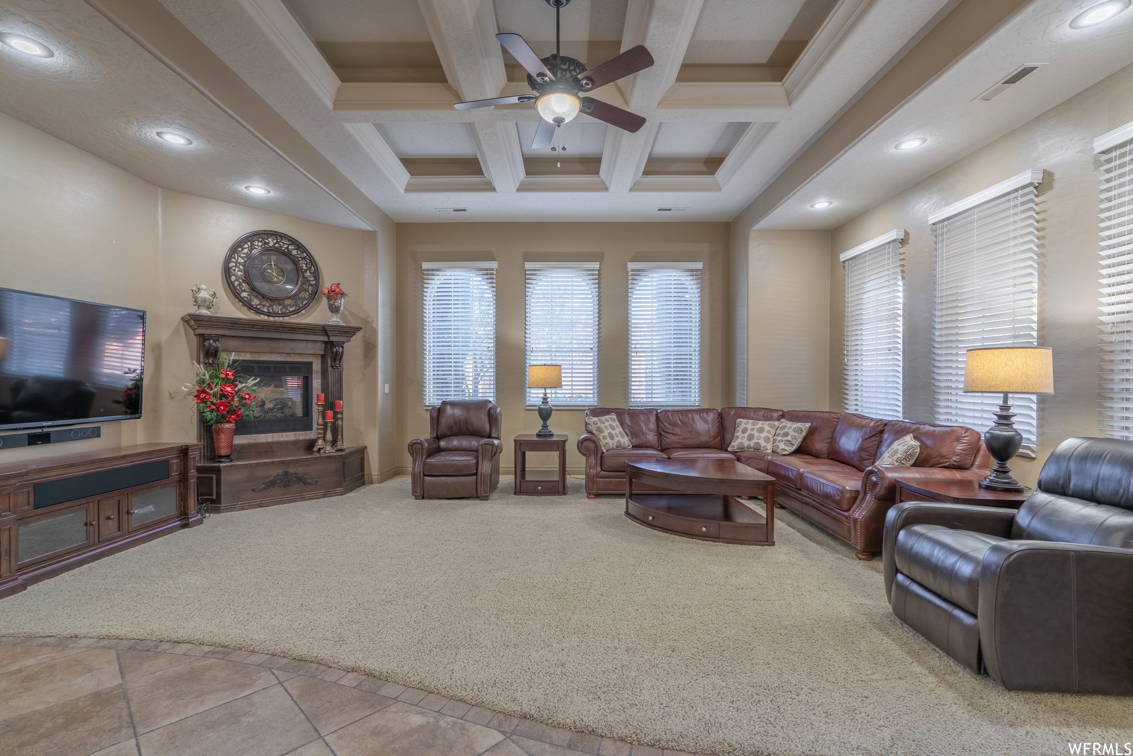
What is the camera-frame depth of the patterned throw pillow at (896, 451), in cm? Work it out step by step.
Edges: (910, 433), (880, 465)
True size across the line of sight: about 32.2 cm
Size in pixels = sqrt((910 - 880)^2 + (465 - 433)^2) = 44 px
Focal length: about 500 px
Depth = focal length * true size / size in pixels = 500 * 32.2 / 44 = 365.9 cm
